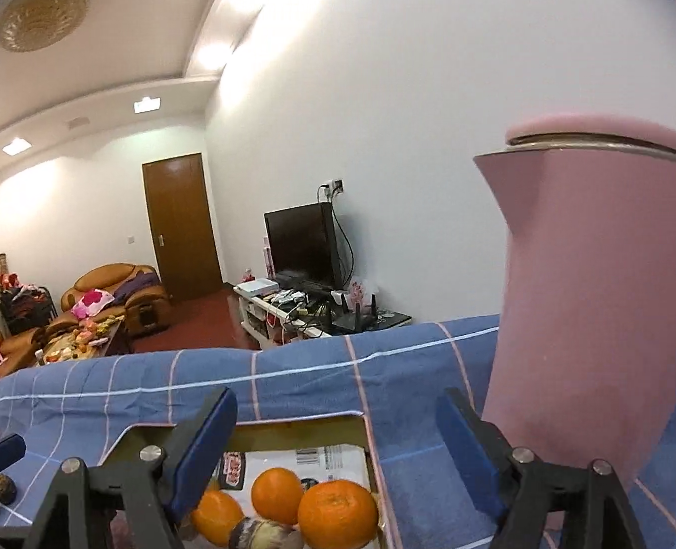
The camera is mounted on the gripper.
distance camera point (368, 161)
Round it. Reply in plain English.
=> I'd say 136 centimeters.
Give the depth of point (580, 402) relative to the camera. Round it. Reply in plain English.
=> Its depth is about 9 centimeters.
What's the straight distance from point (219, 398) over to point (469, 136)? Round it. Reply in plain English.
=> Around 108 centimeters, point to point.
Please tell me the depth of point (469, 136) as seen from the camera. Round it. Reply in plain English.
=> It's roughly 91 centimeters from the lens.
